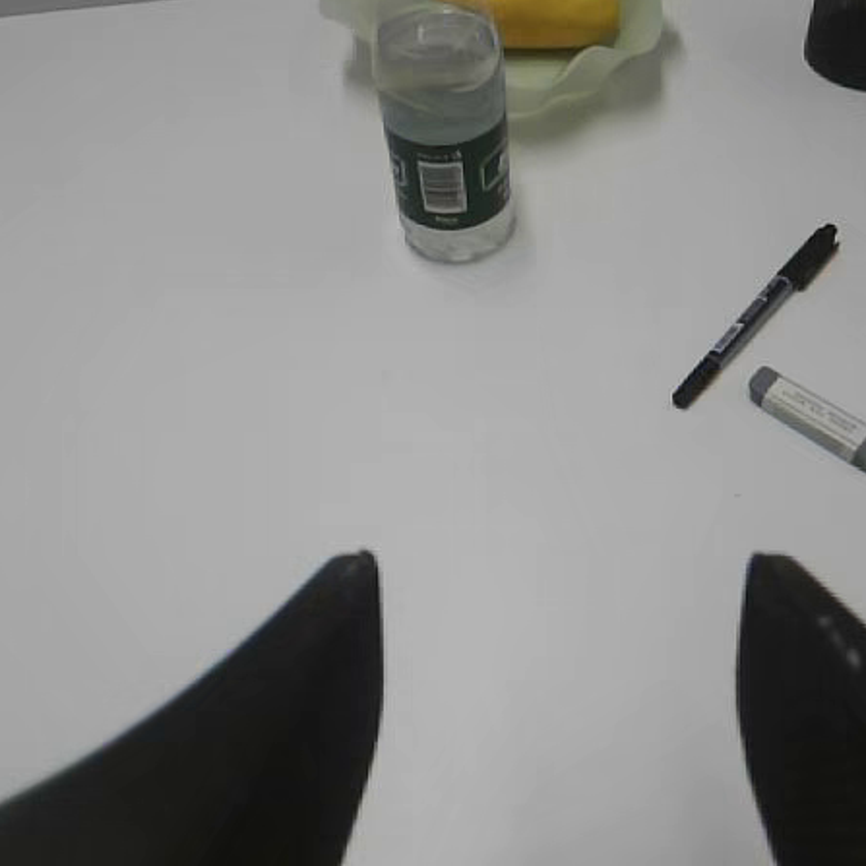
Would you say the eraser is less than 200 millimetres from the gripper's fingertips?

No.

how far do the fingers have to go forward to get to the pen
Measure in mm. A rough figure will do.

Approx. 334 millimetres.

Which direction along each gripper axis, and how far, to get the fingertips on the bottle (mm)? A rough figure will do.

Left 46 millimetres, then up 17 millimetres, then forward 337 millimetres.

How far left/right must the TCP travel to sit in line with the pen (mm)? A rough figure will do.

Right 99 millimetres.

